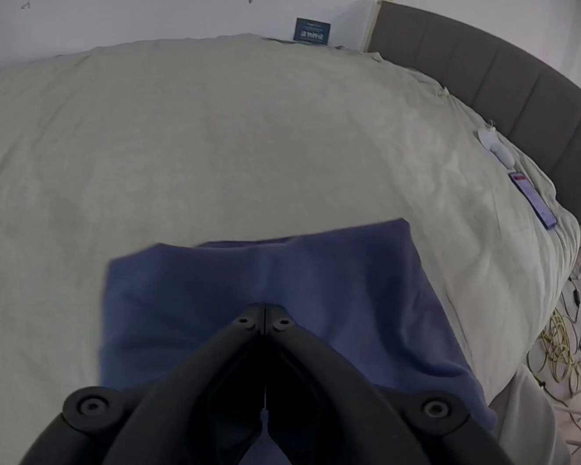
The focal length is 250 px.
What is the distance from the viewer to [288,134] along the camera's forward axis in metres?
0.304

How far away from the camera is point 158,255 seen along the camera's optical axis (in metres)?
0.157

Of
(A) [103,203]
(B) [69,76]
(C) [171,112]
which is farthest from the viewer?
(B) [69,76]

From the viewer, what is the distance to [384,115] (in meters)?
0.414

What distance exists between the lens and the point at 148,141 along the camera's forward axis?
24.0cm

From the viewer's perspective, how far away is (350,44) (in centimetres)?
97.4

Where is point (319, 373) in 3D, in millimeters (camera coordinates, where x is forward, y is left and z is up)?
(67, -9, -42)

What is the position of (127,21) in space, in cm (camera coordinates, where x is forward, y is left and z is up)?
(55.9, 61.2, 78.7)

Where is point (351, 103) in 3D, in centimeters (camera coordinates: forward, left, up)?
(41.5, -12.0, 23.6)

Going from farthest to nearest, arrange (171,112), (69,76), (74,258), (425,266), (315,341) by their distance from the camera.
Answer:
(69,76), (171,112), (425,266), (74,258), (315,341)

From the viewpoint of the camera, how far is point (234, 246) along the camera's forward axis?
0.192 meters

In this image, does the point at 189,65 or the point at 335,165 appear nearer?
the point at 335,165

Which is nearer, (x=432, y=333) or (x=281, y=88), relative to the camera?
(x=432, y=333)

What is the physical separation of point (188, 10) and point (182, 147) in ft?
2.899

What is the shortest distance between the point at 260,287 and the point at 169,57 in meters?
0.600

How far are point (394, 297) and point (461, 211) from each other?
212 millimetres

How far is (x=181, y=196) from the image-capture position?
0.678 feet

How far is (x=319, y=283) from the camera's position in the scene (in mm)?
178

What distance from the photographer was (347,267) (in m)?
0.187

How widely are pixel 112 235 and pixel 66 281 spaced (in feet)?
0.177

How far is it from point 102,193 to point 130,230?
57 millimetres

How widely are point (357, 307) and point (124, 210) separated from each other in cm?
20.5

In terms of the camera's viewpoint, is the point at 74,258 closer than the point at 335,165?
Yes
